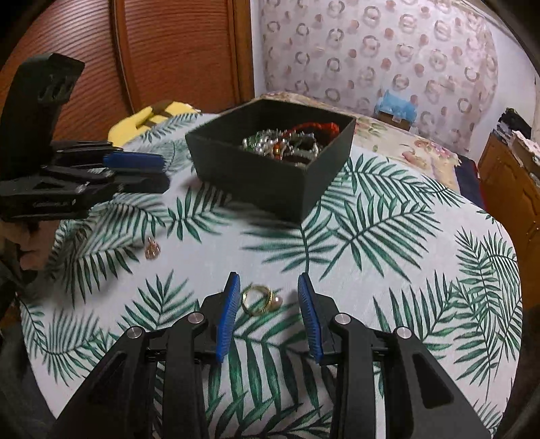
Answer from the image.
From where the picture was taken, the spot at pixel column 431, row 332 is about 10 centimetres away.
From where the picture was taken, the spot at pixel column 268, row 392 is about 9 centimetres away.
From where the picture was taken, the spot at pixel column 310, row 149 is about 23 centimetres away.
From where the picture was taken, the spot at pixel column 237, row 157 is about 15 centimetres away.
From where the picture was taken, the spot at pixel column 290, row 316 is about 12 centimetres away.
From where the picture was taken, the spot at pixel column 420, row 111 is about 126 centimetres away.
